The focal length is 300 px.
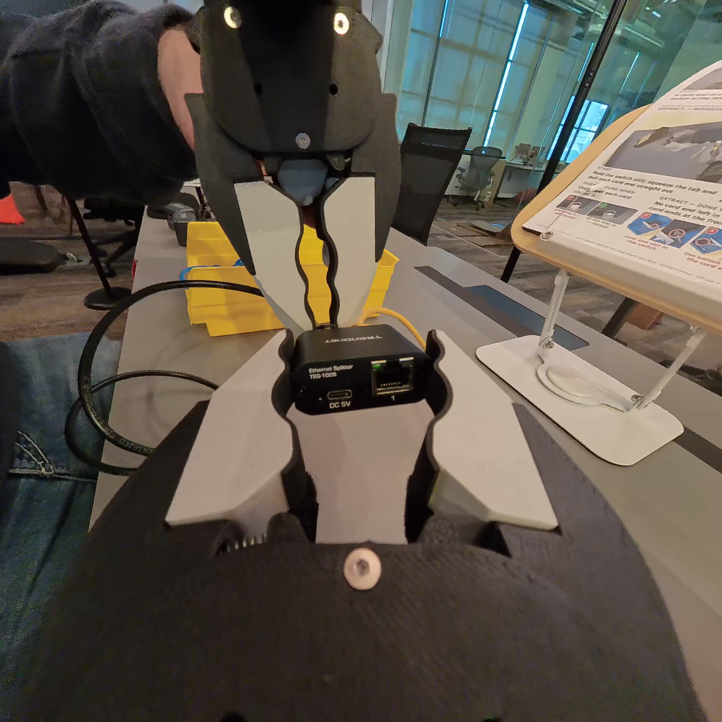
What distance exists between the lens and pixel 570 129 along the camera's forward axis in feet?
4.768

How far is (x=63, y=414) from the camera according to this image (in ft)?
1.007

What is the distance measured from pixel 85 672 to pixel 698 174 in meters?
0.524

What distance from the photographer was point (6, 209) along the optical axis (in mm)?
2467

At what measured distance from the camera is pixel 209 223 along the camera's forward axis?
19.44 inches

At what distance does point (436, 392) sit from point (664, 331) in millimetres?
3105

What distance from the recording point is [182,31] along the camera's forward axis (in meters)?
0.161

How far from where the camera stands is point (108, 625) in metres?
0.046

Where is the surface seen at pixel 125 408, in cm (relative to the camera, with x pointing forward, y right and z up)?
(31.1, -24.2, -4.8)

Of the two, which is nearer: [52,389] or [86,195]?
[86,195]

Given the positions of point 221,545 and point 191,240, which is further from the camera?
point 191,240

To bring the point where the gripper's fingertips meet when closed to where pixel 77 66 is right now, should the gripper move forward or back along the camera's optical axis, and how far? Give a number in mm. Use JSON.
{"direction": "forward", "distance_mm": 23}

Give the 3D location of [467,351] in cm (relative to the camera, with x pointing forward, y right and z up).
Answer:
(47.1, 16.6, 1.5)

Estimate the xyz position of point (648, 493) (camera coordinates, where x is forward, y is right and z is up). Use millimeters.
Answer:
(299, 284, -131)

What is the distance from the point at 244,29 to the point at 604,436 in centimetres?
45.4

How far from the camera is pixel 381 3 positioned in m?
3.885

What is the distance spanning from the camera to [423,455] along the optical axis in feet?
0.260

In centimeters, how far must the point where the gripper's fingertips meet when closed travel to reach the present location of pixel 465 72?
692.9

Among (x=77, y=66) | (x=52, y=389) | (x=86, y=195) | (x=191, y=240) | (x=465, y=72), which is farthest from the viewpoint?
(x=465, y=72)

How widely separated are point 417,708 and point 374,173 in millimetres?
173

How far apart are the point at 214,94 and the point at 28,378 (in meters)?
0.367

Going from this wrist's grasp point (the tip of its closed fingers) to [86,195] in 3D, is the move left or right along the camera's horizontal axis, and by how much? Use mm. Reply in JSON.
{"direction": "left", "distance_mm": 219}

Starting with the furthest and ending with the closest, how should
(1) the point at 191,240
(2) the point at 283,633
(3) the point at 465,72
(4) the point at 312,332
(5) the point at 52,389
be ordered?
(3) the point at 465,72 → (1) the point at 191,240 → (5) the point at 52,389 → (4) the point at 312,332 → (2) the point at 283,633

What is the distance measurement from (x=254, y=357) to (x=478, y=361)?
0.404 meters

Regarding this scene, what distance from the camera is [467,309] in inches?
23.16

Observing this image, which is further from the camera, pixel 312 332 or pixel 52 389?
pixel 52 389

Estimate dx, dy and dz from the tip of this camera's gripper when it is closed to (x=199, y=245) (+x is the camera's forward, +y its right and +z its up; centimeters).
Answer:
(35.2, -27.0, 17.7)
